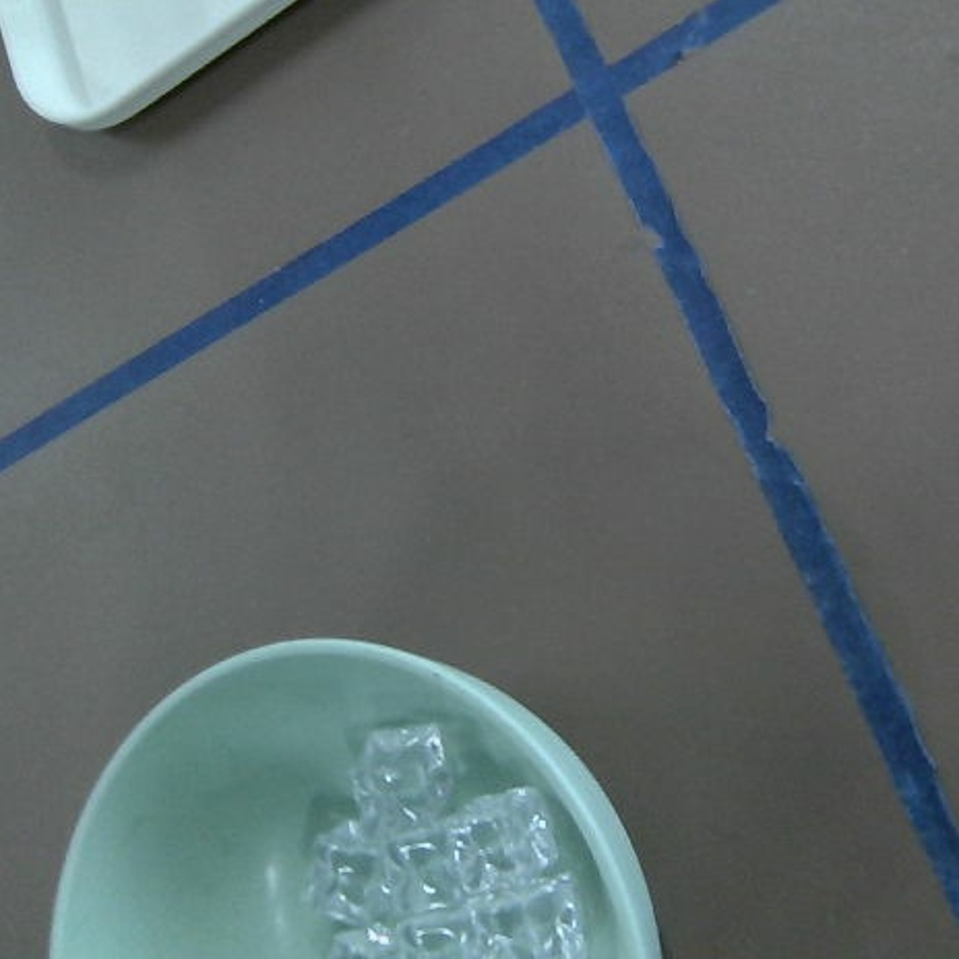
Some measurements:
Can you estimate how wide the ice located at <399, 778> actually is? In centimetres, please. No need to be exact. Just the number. 2
